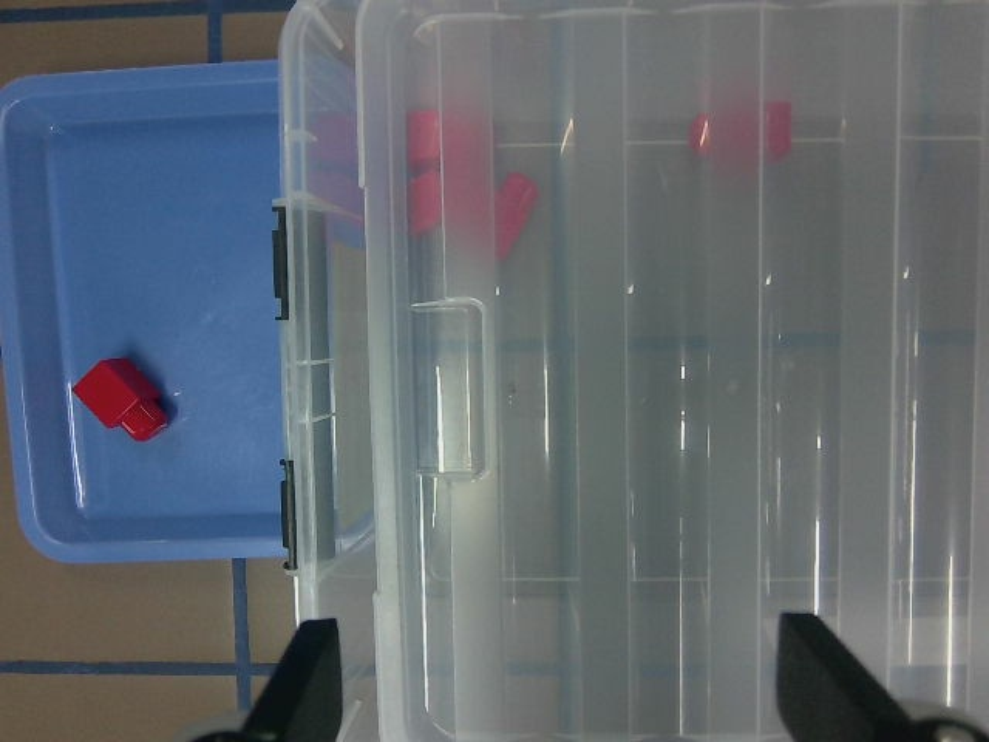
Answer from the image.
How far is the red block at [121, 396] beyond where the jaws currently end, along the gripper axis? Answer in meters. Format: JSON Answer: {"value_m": 0.319}
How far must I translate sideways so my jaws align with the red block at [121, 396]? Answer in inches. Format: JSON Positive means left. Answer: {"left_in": 10.5}
